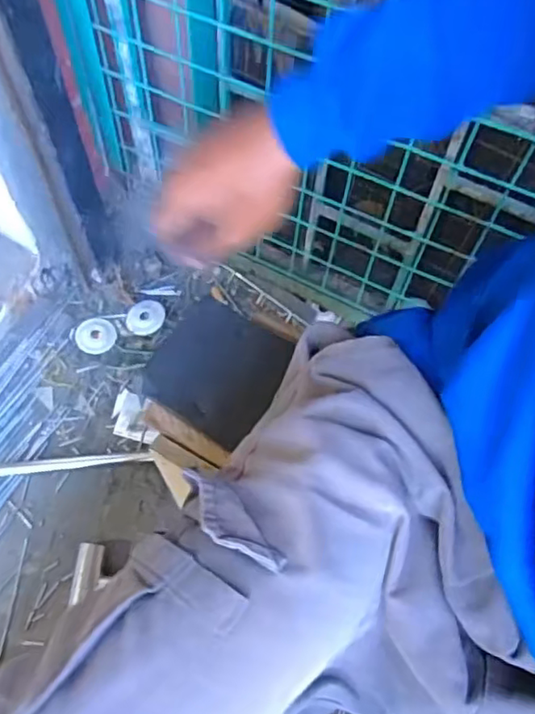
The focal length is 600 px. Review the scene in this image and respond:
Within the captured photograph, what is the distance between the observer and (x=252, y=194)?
0.395 meters

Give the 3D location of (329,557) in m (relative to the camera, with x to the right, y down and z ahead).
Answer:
(0.033, 0.110, 0.314)

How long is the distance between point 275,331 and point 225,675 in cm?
38.3

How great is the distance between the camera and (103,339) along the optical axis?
2.971 ft

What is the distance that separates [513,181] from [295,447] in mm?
453

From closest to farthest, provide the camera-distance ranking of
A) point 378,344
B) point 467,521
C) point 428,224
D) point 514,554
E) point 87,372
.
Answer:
point 514,554 < point 467,521 < point 378,344 < point 428,224 < point 87,372

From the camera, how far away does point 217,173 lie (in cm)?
40.1

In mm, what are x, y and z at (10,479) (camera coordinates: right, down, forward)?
(-355, 174, 804)

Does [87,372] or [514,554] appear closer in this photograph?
[514,554]

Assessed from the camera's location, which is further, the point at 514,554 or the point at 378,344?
the point at 378,344

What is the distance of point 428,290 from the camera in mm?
889

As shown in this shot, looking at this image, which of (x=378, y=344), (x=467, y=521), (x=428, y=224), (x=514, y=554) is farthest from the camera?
(x=428, y=224)

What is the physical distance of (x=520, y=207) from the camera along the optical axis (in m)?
0.674

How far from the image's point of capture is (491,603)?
1.035ft

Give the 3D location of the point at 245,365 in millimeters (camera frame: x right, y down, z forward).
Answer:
(-22, 14, 602)

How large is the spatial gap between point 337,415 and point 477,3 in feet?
0.728

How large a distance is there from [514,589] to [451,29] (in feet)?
0.953

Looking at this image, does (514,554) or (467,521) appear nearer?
(514,554)

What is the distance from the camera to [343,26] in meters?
0.352

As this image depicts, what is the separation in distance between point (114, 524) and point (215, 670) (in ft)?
1.815

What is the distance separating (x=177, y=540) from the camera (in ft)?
1.105

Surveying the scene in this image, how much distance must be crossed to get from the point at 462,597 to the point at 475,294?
18.0cm

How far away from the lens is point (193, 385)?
569 millimetres
